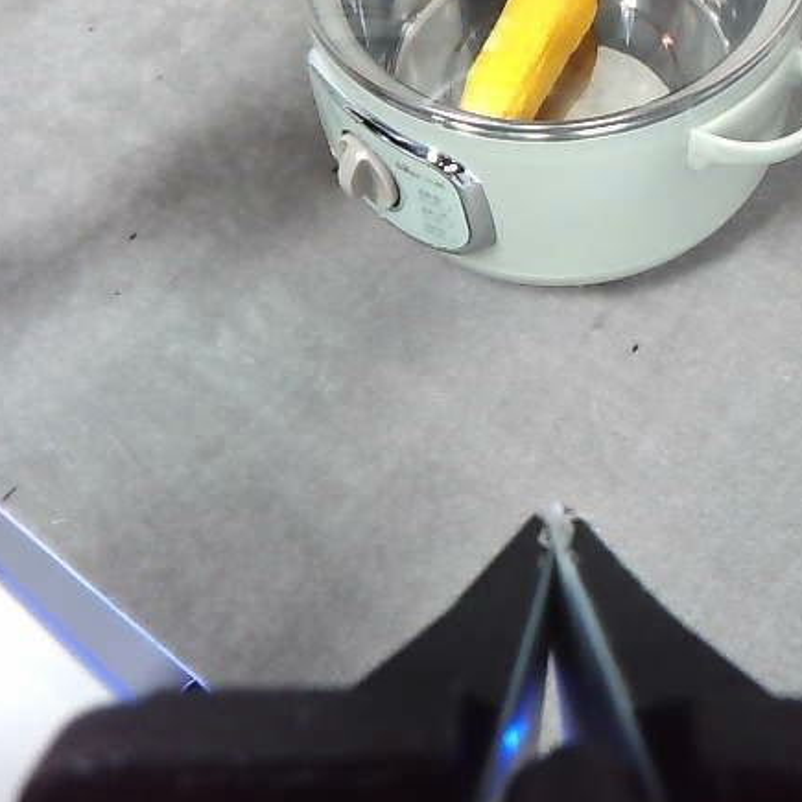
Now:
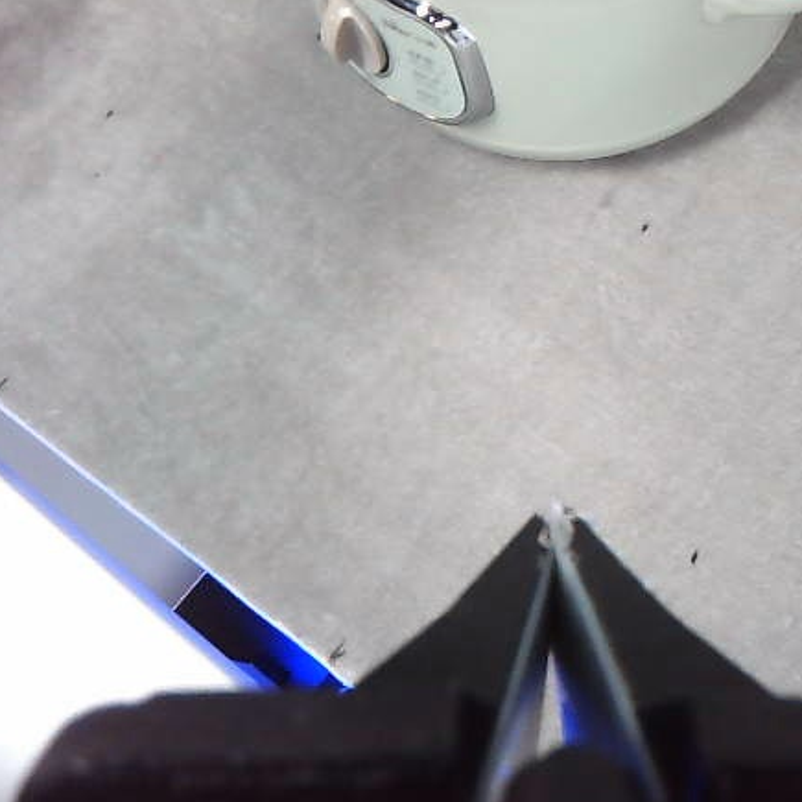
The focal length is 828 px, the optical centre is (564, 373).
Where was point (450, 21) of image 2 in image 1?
[458, 165]
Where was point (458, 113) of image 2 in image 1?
[462, 244]
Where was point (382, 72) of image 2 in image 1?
[393, 207]
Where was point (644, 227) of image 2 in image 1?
[634, 348]
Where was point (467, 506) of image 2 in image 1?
hidden
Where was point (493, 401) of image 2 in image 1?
[488, 513]
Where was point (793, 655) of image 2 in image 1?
hidden
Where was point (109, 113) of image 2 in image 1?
[132, 235]
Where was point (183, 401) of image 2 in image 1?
[186, 511]
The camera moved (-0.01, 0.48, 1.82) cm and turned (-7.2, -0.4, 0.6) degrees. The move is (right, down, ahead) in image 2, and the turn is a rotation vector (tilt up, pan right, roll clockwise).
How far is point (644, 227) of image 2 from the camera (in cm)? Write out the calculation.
Same point in image 1: (634, 348)
Lens distortion: small
With the camera's turn undone = (634, 348) rotated by (7.2, 0.4, -0.6) degrees = (640, 242)
Disparity in y = 242 - 227 = 15 px
Pixels from centre = 242 - 373 = -131 px
Depth = (focal length × move down - pixels from centre × move ahead) / disparity = (828 × 0.48 - (-131) × 1.82) / 15 = (397.44 - (-238.42)) / 15 = 635.86 / 15 = 42.4 cm
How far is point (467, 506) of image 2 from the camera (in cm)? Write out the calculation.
Same point in image 1: hidden, so can't triangulate
Depth by eye ≈ 38.6 cm
